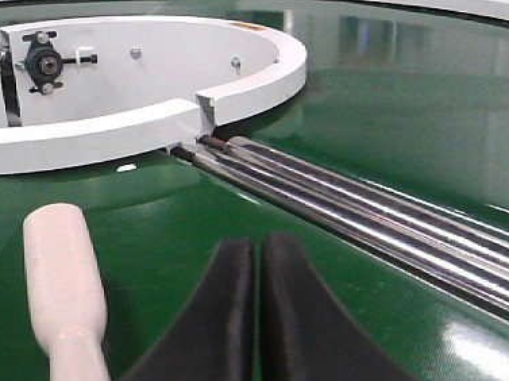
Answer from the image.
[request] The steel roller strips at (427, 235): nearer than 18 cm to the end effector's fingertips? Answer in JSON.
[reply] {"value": false}
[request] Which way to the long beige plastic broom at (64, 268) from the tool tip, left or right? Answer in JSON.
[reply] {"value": "left"}
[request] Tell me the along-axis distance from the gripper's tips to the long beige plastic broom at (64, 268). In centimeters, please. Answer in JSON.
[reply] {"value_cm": 21.6}
